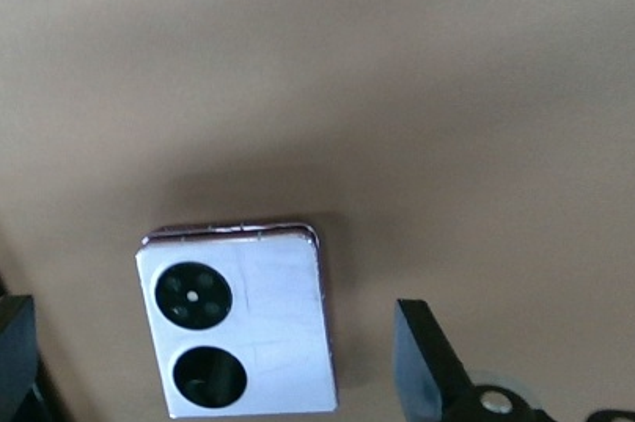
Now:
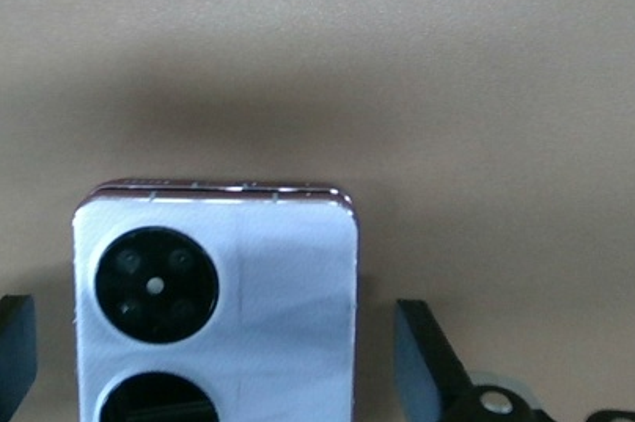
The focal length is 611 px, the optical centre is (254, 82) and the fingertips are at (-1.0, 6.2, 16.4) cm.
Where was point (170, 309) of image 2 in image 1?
[203, 309]
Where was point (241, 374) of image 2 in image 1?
[254, 343]
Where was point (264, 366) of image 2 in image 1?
[268, 338]
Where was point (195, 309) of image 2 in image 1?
[219, 307]
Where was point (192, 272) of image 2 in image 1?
[213, 286]
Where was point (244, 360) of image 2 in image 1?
[255, 335]
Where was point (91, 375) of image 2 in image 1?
[163, 350]
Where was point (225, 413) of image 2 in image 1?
[249, 367]
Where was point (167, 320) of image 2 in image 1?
[202, 316]
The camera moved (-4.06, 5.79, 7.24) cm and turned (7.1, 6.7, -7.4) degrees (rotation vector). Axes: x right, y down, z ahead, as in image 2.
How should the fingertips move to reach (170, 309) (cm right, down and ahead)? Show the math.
Same point in image 1: (203, 309)
Lens distortion: small
Without the rotation = (203, 309) rotated by (-7.1, -6.7, 7.4) degrees = (89, 391)
Parallax in y = 391 − 309 = 82 px
Pixels from centre = 391 − 82 = 309 px
Depth = (focal length × move down − pixels from centre × move ahead) ÷ parallax = (611 × 5.79 − 309 × 7.24) ÷ 82 = (3537.69 − 2237.16) ÷ 82 = 1300.53 ÷ 82 = 15.9 cm
Right of the camera = (x − centre x) × depth ÷ focal length = (170 − 254) × 15.9 ÷ 611 = -2.2 cm
Down from the camera = (y − centre y) × depth ÷ focal length = (309 − 82) × 15.9 ÷ 611 = 5.9 cm
From the fingertips = (right, down, depth) − fingertips = (-2.2, 5.9, 15.9) − (-1.0, 6.2, 16.4) = (-1.2, -0.3, -0.5) cm
Between the fingers? yes
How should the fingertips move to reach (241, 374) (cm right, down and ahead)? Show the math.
Same point in image 1: (254, 343)
Lens distortion: small
Without the rotation = (254, 343) rotated by (-7.1, -6.7, 7.4) degrees = (139, 434)
Parallax in x = 139 − 241 = -102 px
Pixels from centre = 139 − 254 = -115 px
Depth = (focal length × move right − pixels from centre × move ahead) ÷ parallax = (611 × (-4.06) − (-115) × 7.24) ÷ (-102) = (-2480.66 − (-832.6)) ÷ (-102) = -1648.06 ÷ (-102) = 16.2 cm
Right of the camera = (x − centre x) × depth ÷ focal length = (241 − 254) × 16.2 ÷ 611 = -0.3 cm
Down from the camera = (y − centre y) × depth ÷ focal length = (374 − 82) × 16.2 ÷ 611 = 7.7 cm
From the fingertips = (right, down, depth) − fingertips = (-0.3, 7.7, 16.2) − (-1.0, 6.2, 16.4) = (0.7, 1.5, -0.2) cm
Between the fingers? maybe
